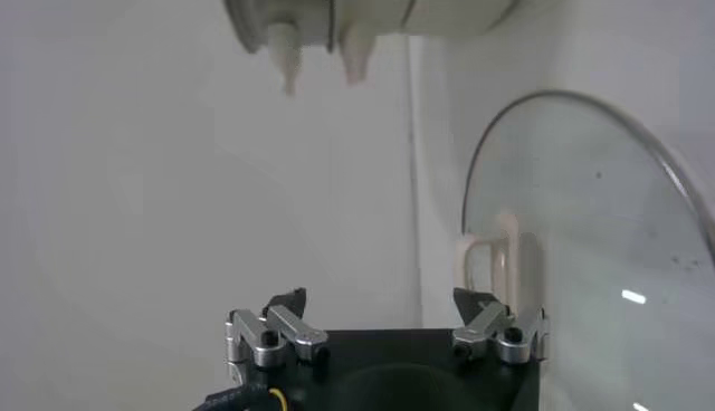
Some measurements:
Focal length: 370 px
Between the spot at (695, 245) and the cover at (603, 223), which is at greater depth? The cover at (603, 223).
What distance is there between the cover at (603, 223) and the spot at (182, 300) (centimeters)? 62.2cm.
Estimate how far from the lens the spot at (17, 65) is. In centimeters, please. 53.7cm.
